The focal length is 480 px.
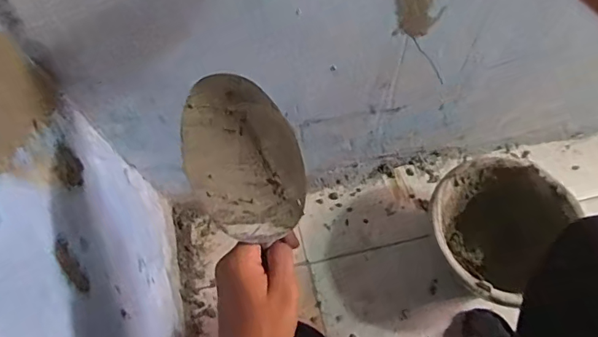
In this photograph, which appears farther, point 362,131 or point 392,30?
point 362,131

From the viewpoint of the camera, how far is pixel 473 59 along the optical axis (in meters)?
0.748

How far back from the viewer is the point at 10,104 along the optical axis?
45.8cm

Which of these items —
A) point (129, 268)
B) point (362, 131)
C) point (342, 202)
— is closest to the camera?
point (129, 268)

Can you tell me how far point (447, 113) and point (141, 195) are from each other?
0.571m

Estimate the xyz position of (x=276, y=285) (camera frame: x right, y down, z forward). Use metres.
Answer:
(-0.018, 0.095, 0.388)

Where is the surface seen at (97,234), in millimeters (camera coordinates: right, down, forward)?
(-254, 83, 599)

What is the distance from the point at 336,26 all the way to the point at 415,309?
0.577 meters

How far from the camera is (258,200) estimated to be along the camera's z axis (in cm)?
41.8

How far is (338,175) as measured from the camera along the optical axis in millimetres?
1027

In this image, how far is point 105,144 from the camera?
0.693m

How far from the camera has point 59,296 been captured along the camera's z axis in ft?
1.554

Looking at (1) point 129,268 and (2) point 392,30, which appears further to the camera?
(1) point 129,268

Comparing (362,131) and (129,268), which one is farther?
(362,131)

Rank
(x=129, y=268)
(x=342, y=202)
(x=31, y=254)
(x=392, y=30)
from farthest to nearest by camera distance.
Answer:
(x=342, y=202) > (x=129, y=268) > (x=392, y=30) > (x=31, y=254)

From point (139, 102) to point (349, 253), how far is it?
520mm

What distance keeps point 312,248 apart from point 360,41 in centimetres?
47.6

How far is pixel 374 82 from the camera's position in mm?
748

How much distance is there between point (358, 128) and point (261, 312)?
53.9 cm

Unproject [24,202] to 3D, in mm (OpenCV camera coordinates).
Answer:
(-258, 32, 448)

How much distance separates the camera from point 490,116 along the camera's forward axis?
980 mm

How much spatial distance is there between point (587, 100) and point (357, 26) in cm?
68.4

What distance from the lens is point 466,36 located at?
2.250 feet
